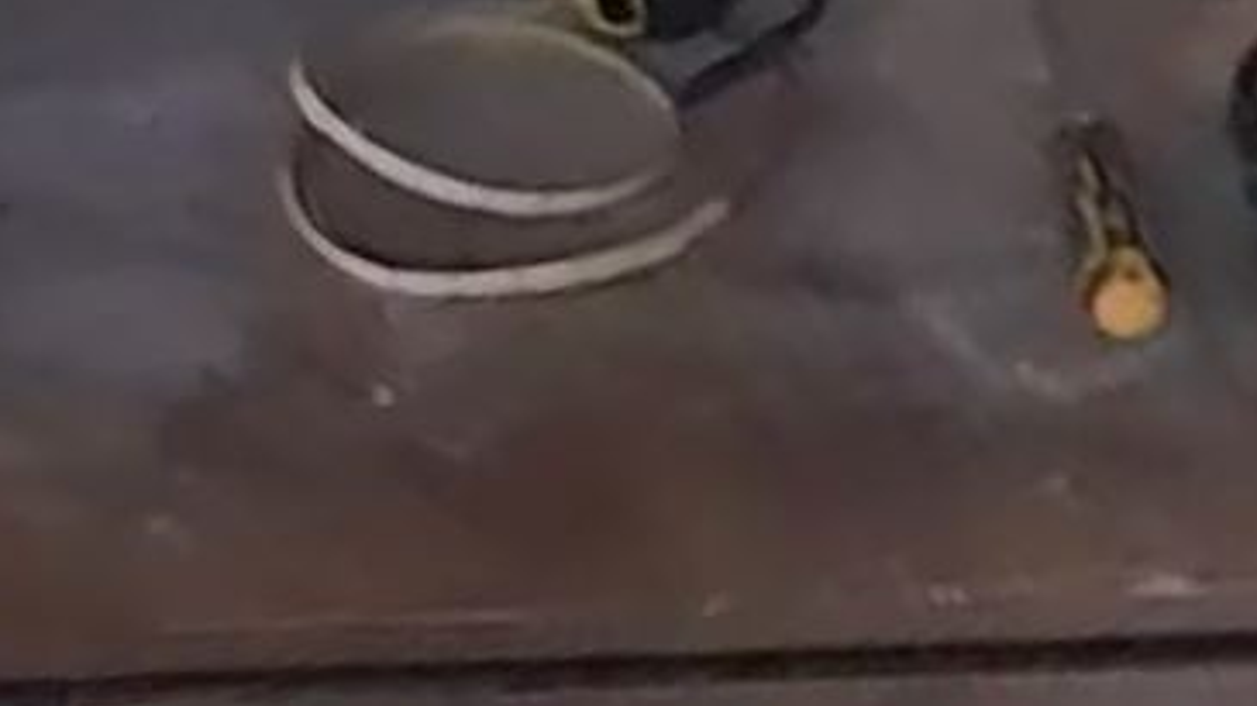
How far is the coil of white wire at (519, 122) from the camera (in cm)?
97.3
